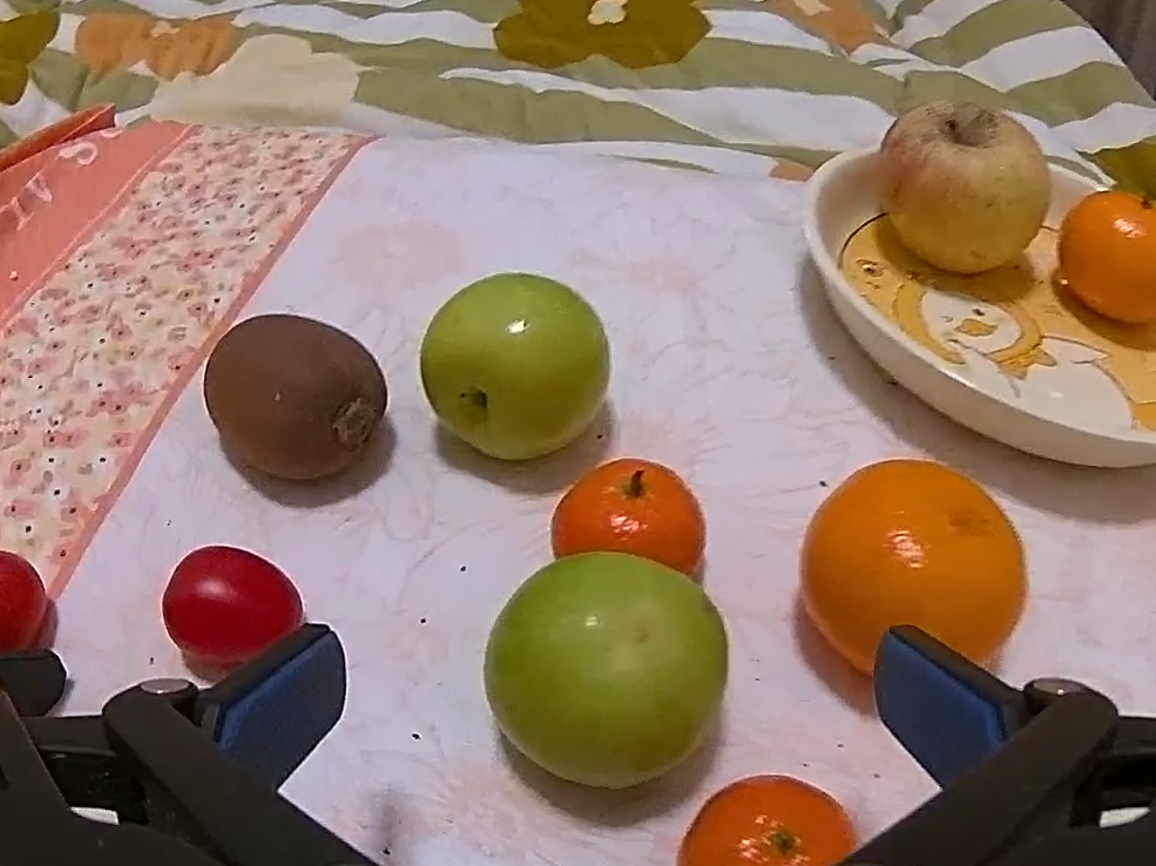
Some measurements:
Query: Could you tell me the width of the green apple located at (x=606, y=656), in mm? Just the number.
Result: 49
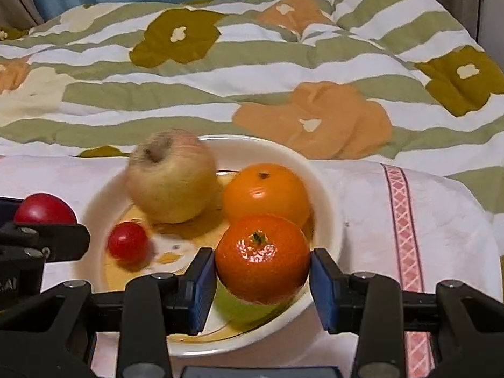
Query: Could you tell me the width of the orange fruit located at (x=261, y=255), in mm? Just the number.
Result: 32
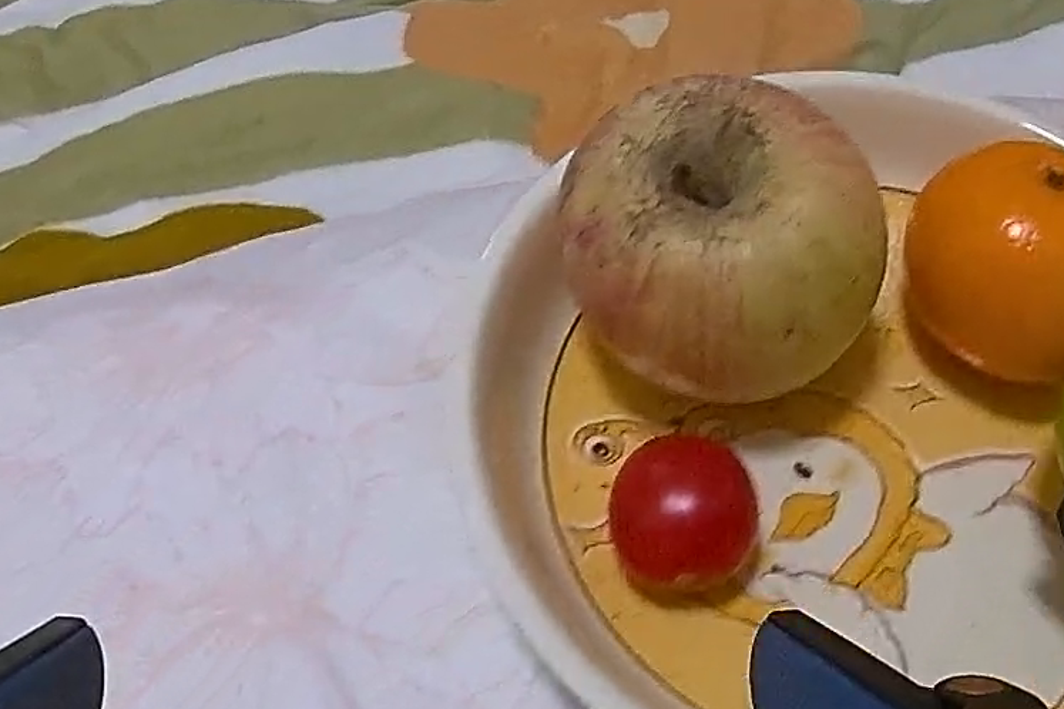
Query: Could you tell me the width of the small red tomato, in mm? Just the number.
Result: 30
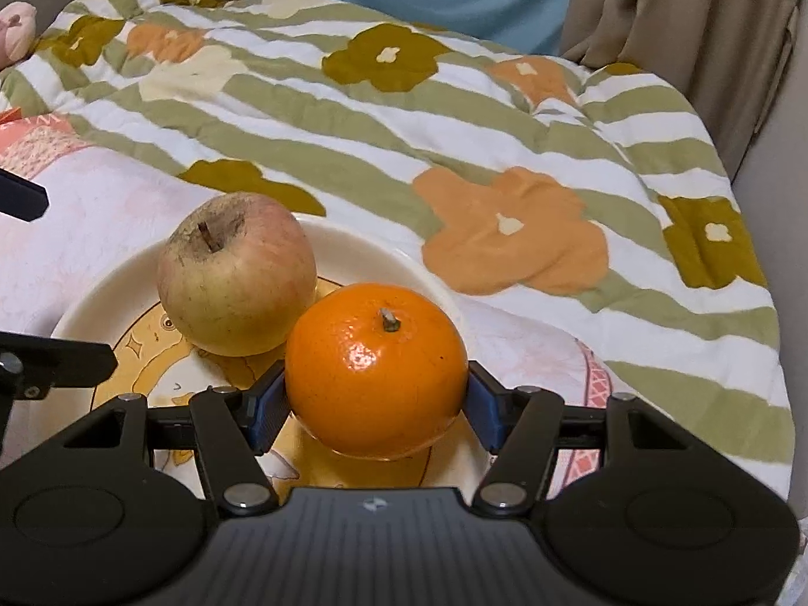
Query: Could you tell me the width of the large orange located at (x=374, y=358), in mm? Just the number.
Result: 52
